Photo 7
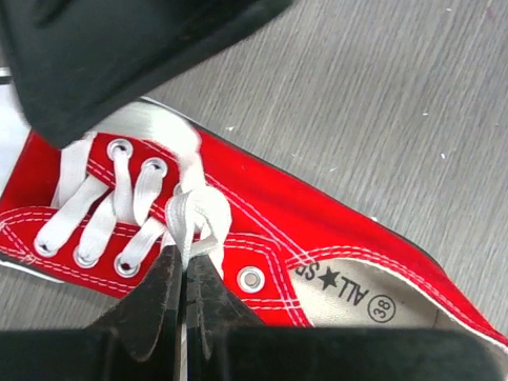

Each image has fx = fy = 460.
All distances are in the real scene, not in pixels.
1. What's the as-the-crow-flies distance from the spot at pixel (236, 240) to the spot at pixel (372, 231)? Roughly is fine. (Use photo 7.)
approx. 0.06 meters
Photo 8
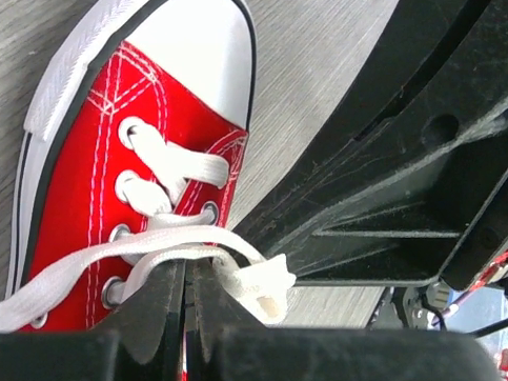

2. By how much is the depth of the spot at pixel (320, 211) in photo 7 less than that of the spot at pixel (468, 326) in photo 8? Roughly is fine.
0.38 meters
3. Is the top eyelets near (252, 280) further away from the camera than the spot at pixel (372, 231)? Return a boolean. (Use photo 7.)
false
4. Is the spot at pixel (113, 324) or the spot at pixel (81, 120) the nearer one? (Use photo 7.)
the spot at pixel (113, 324)
